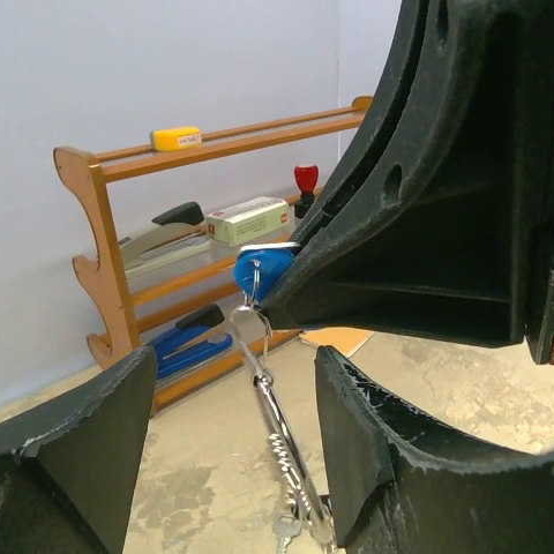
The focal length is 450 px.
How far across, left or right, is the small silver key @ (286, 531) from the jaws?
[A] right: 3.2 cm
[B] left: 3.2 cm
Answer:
[A] right: 3.2 cm
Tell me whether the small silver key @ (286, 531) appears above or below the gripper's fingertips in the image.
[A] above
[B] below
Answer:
[B] below
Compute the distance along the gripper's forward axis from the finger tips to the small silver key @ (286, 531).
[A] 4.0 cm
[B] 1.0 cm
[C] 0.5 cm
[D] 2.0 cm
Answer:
[D] 2.0 cm
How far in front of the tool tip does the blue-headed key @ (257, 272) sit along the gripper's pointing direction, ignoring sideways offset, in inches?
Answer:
0.7 in
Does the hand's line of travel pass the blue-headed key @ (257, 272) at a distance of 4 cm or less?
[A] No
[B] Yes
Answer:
[B] Yes
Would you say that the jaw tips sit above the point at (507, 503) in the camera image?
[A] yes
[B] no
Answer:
[A] yes
